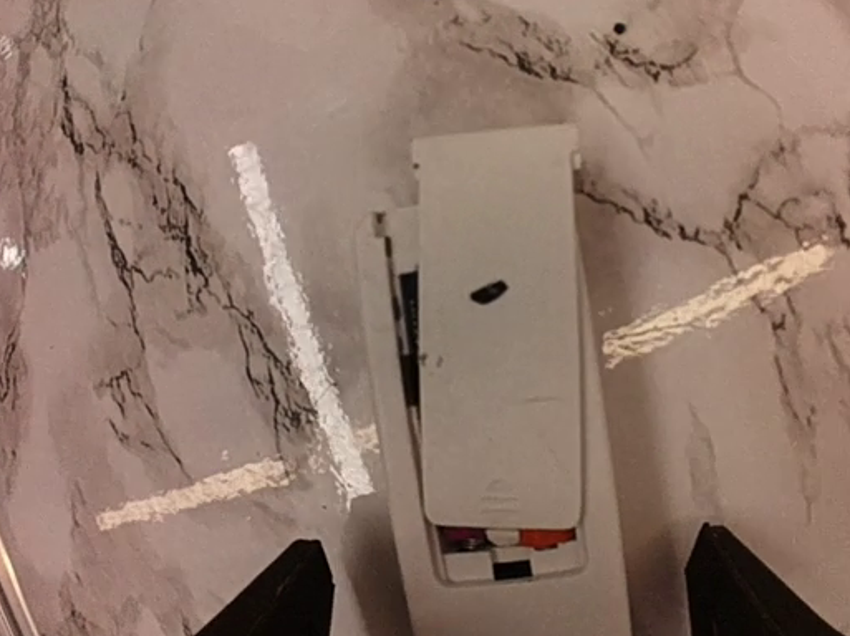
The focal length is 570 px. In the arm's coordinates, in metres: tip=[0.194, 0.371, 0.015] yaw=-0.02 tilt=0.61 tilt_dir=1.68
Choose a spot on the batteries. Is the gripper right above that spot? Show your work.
Batteries: pixel (537, 539)
Where the gripper would land: (511, 564)
Offset right in the image ≈ 0.005 m
Offset up in the image ≈ 0.009 m
Image right, in the arm's axes = (cos(yaw), sin(yaw)) = (cos(-0.02), sin(-0.02)) = (1.000, -0.020)
Image up, in the arm's axes = (-sin(yaw), cos(yaw)) = (0.020, 1.000)
Move = offset right · image right + offset up · image up = 0.005 · (1.000, -0.020) + 0.009 · (0.020, 1.000) = (0.005, 0.009) m
New position = tip + move = (0.194, 0.371) + (0.005, 0.009) = (0.199, 0.380) m
Length of the move = √(0.005² + 0.009²) = 0.010 m
Lined up (within 0.02 m)? 0.010 < 0.02, so yes
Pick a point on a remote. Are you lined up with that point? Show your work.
Remote: pixel (512, 625)
Where the gripper would land: (511, 564)
Offset right in the image ≈ 0.001 m
Offset up in the image ≈ -0.006 m
Image right, in the arm's axes = (cos(yaw), sin(yaw)) = (cos(-0.02), sin(-0.02)) = (1.000, -0.020)
Image up, in the arm's axes = (-sin(yaw), cos(yaw)) = (0.020, 1.000)
Move = offset right · image right + offset up · image up = 0.001 · (1.000, -0.020) + (-0.006) · (0.020, 1.000) = (0.001, -0.006) m
New position = tip + move = (0.194, 0.371) + (0.001, -0.006) = (0.195, 0.365) m
Length of the move = √(0.001² + (-0.006)²) = 0.006 m
Lined up (within 0.02 m)? 0.006 < 0.02, so yes
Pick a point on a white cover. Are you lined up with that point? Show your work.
White cover: pixel (497, 335)
Where the gripper would land: (511, 564)
Offset right in the image ≈ -0.001 m
Offset up in the image ≈ 0.041 m
Image right, in the arm's axes = (cos(yaw), sin(yaw)) = (cos(-0.02), sin(-0.02)) = (1.000, -0.020)
Image up, in the arm's axes = (-sin(yaw), cos(yaw)) = (0.020, 1.000)
Move = offset right · image right + offset up · image up = -0.001 · (1.000, -0.020) + 0.041 · (0.020, 1.000) = (0.000, 0.041) m
New position = tip + move = (0.194, 0.371) + (0.000, 0.041) = (0.194, 0.412) m
Length of the move = √(0.000² + 0.041²) = 0.041 m
Lined up (within 0.02 m)? 0.041 ≥ 0.02, so no
